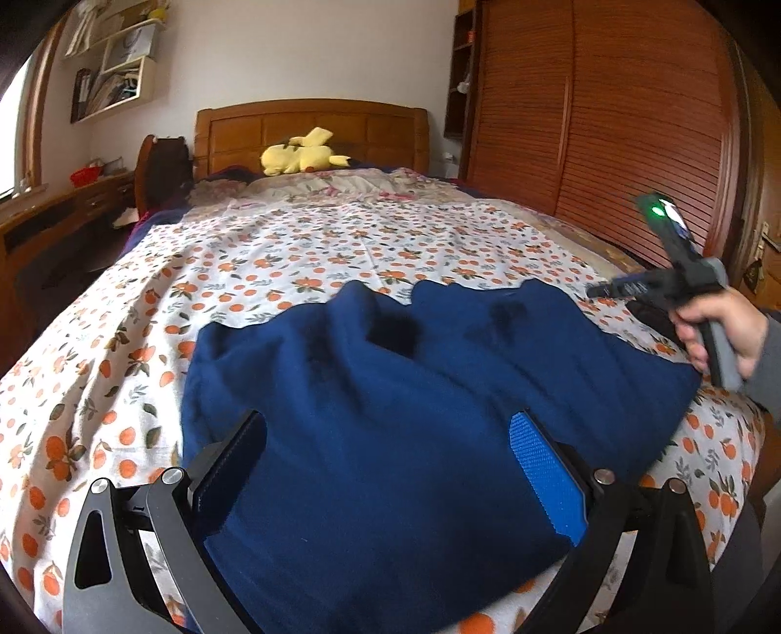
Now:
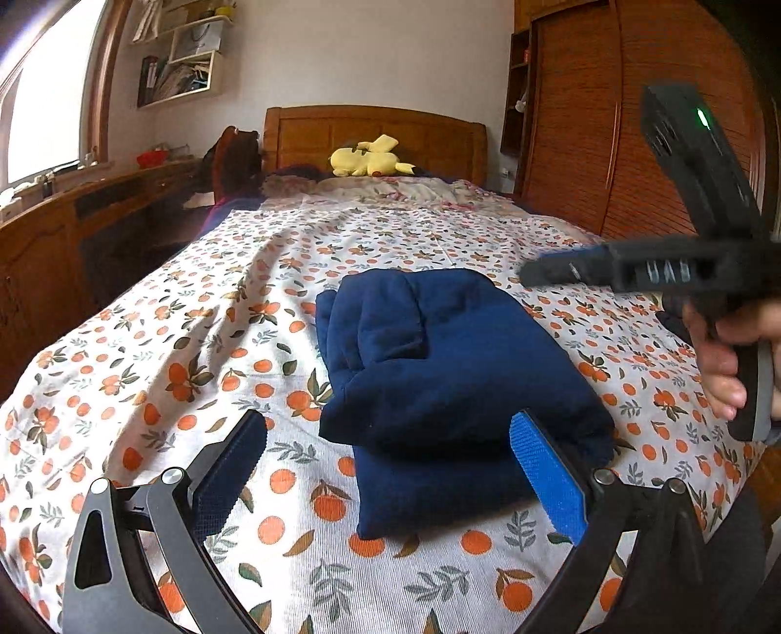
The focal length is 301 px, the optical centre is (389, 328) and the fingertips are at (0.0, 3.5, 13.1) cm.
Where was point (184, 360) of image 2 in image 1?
[60, 432]
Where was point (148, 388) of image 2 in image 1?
[29, 470]
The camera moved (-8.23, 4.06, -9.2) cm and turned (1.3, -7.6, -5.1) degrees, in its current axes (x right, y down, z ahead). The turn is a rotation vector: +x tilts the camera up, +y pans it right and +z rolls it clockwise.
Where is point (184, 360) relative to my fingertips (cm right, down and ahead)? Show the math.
Same point in image 1: (60, 432)
Lens distortion: too large to triangulate
Depth ≈ 26.8 cm
Right of the camera ≈ -21.9 cm
Down from the camera ≈ 3.5 cm
Offset = (right, down, depth) - fingertips = (-21.9, 3.5, 26.8) - (0.0, 3.5, 13.1) = (-21.9, 0.0, 13.7) cm
Between the fingers? no
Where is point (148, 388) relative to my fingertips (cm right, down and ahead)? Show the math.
Same point in image 1: (29, 470)
Lens distortion: too large to triangulate
Depth ≈ 21.1 cm
Right of the camera ≈ -22.5 cm
Down from the camera ≈ 5.6 cm
Offset = (right, down, depth) - fingertips = (-22.5, 5.6, 21.1) - (0.0, 3.5, 13.1) = (-22.5, 2.1, 8.0) cm
Between the fingers? no
